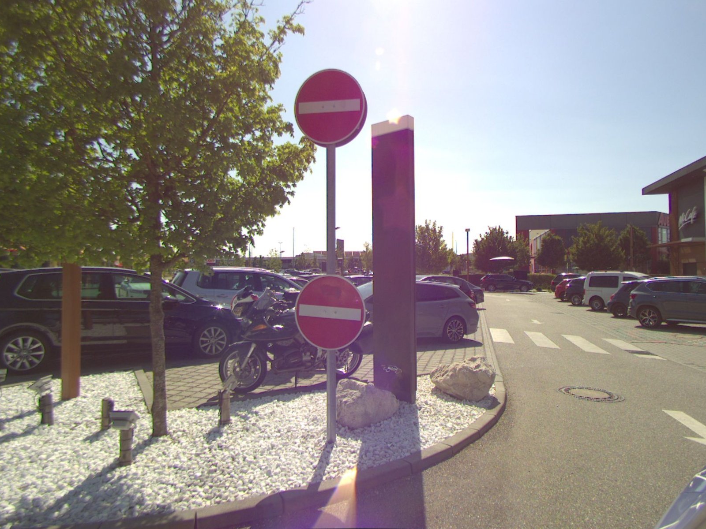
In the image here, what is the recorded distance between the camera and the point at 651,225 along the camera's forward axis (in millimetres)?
75733

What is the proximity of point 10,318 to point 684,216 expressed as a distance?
4434 cm

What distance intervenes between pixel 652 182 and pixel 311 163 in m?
44.4

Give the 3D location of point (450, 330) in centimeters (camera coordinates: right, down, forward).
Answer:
(231, 150, 1032)

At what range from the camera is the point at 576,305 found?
23331 mm

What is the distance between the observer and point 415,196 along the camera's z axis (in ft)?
15.7

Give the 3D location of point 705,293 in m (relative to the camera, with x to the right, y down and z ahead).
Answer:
(10.44, 0.83, 12.85)

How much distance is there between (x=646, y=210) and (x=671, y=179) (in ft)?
158

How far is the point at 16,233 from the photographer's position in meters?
3.62

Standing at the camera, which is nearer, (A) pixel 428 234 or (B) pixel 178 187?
(B) pixel 178 187

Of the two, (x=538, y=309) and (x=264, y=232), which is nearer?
(x=264, y=232)

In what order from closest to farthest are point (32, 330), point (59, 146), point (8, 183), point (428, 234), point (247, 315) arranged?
point (8, 183) < point (59, 146) < point (247, 315) < point (32, 330) < point (428, 234)

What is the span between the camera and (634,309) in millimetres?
14679

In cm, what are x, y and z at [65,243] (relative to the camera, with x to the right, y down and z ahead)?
(-212, -15, 325)

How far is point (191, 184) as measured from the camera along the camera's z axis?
323 centimetres

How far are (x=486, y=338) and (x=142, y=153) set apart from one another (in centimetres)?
971

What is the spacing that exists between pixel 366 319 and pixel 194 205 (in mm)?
2853

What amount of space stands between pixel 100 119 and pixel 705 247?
42110mm

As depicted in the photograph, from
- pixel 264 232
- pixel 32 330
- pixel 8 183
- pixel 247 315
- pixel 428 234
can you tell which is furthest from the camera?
pixel 428 234

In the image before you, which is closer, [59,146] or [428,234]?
[59,146]

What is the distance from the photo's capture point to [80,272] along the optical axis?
500 centimetres

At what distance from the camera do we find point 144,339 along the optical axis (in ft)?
23.5

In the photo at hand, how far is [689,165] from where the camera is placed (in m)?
32.2
